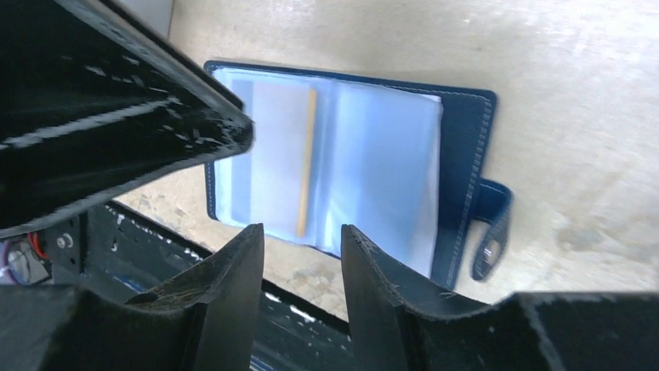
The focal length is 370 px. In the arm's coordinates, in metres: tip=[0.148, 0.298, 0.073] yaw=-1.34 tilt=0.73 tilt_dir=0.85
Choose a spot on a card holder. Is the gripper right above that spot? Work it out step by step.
Card holder: pixel (474, 198)
Spot straight below the gripper: (347, 201)
Offset right in the picture ≈ 0.060 m
Offset up in the picture ≈ 0.006 m
Picture right, in the arm's axes = (cos(yaw), sin(yaw)) = (cos(-1.34), sin(-1.34)) = (0.229, -0.973)
Picture up, in the arm's axes = (-sin(yaw), cos(yaw)) = (0.973, 0.229)
Move = offset right × picture right + offset up × picture up = 0.060 × (0.229, -0.973) + 0.006 × (0.973, 0.229) = (0.020, -0.057) m
New position = tip + move = (0.148, 0.298) + (0.020, -0.057) = (0.168, 0.241) m
Length of the move = √(0.020² + (-0.057)²) = 0.060 m
Lined up (within 0.02 m)? 0.060 ≥ 0.02, so no
